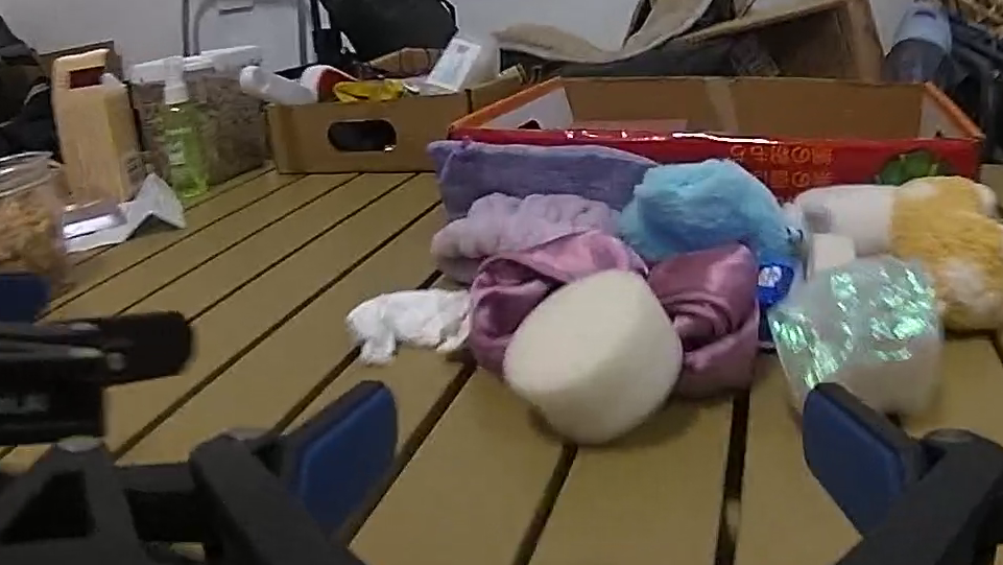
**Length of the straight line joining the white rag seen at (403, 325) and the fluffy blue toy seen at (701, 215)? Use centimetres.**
about 14.9 centimetres

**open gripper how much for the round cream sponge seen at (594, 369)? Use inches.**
about 2.3 inches

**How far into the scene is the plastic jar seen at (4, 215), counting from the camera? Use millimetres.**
about 393 millimetres

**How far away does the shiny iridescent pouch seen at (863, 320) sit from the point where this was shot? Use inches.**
about 10.3 inches

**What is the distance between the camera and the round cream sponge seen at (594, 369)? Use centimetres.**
about 26.1 centimetres

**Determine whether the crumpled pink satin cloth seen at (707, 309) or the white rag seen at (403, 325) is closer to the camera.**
the crumpled pink satin cloth

